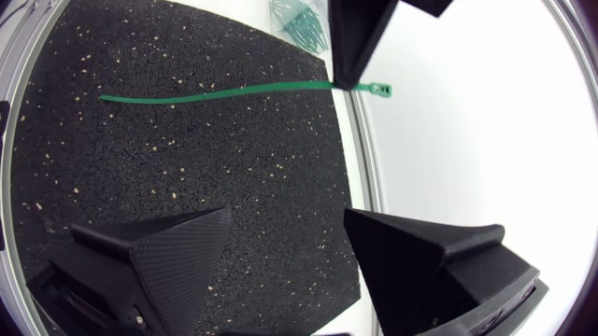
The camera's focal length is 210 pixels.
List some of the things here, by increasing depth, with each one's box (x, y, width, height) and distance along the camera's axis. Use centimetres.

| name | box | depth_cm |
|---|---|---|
| black speckled rubber mat | [11, 0, 349, 334] | 30.0 |
| clear plastic bag | [269, 0, 60, 55] | 39.4 |

